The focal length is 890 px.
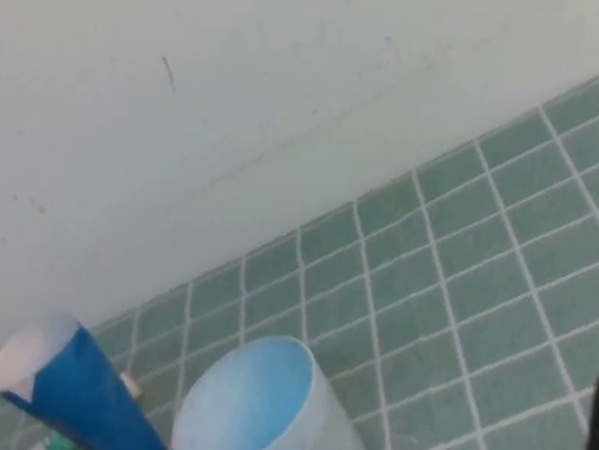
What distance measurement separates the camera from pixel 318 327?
0.544 meters

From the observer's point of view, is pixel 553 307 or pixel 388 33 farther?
pixel 388 33

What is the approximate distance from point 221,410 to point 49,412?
8.8cm

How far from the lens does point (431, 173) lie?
599 millimetres

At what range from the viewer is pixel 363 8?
21.57 inches

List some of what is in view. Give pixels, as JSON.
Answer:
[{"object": "light blue cup", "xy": [266, 437]}]

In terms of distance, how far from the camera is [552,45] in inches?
22.40

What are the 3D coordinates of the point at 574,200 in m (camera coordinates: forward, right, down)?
(0.513, 0.157, -0.014)

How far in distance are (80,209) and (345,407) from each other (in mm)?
249

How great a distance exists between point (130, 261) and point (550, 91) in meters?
0.316

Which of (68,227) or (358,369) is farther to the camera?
(68,227)

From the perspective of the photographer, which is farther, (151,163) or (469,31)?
(151,163)

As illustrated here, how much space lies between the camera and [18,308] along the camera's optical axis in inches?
26.41

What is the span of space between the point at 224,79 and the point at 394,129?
119mm

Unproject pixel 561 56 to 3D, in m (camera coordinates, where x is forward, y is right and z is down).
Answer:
(0.574, 0.168, -0.108)

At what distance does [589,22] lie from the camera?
1.842 feet

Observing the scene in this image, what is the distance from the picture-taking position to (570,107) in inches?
22.62

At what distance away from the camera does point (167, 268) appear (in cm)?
65.4
